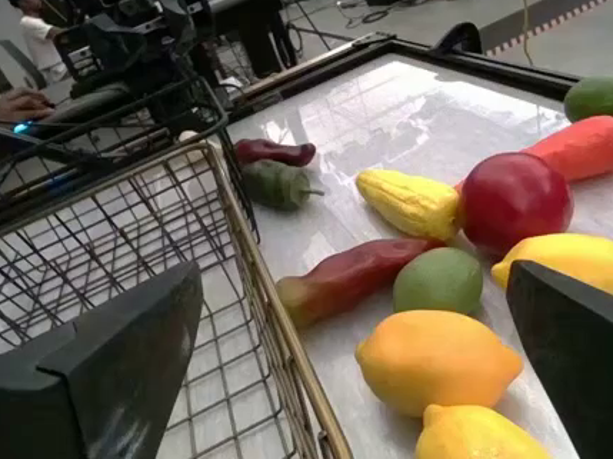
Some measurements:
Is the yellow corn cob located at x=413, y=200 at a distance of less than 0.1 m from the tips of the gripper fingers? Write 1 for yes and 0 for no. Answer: 0
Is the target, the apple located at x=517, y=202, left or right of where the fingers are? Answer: right
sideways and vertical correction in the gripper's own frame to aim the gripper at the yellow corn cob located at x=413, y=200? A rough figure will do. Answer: right 7 cm and down 6 cm
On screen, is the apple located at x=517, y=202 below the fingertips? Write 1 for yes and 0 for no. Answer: 0
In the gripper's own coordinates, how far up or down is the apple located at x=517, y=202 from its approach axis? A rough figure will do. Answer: down 4 cm
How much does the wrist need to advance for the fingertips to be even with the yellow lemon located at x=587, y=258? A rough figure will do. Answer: 12 cm
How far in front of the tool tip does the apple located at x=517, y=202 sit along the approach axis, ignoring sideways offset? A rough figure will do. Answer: 17 cm
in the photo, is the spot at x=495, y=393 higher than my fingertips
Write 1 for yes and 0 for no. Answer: 0
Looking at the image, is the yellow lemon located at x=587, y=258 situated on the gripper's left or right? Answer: right
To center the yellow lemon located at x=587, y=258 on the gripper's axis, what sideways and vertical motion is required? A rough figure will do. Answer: right 14 cm and down 6 cm
